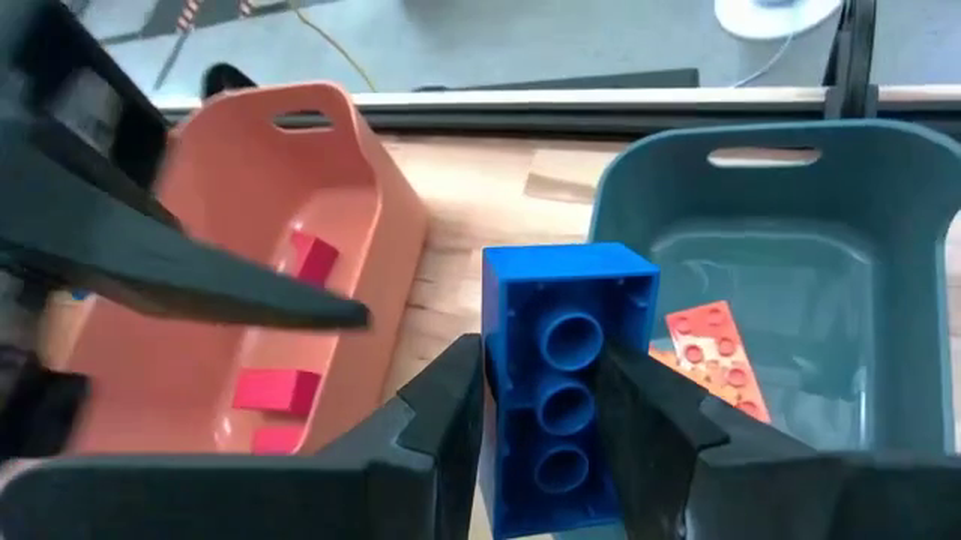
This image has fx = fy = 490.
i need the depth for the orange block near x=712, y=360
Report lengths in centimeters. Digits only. 24.6
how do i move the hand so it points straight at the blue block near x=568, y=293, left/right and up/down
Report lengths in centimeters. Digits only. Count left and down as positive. [-0.6, -1.9]
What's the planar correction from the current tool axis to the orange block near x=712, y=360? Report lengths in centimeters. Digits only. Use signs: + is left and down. [-10.5, 7.2]
